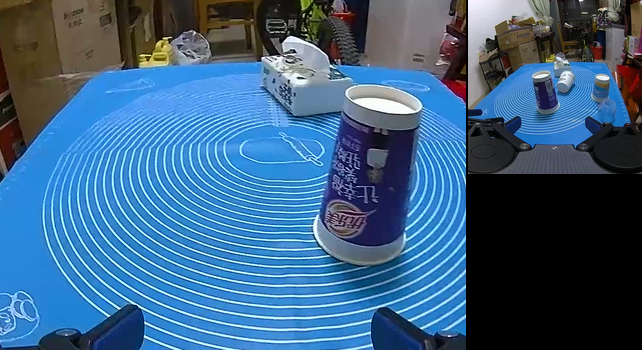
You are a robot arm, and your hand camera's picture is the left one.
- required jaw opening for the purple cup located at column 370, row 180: 6.1 cm.
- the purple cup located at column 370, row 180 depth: 26.0 cm.
